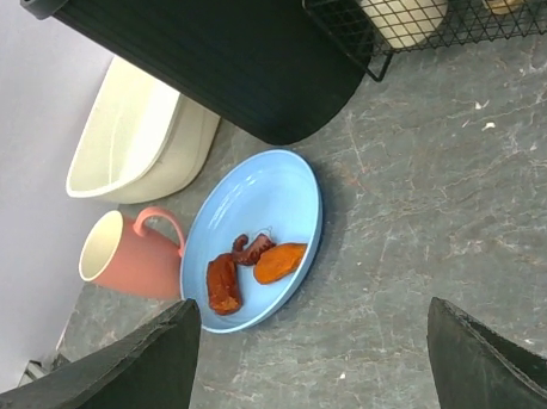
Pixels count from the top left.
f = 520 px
Is it true that the pink mug is anywhere but the right half of the image? yes
A stop to keep the pink mug from being dragged toward the gripper should go on which side of the pink mug, right or left, in the camera's view? right
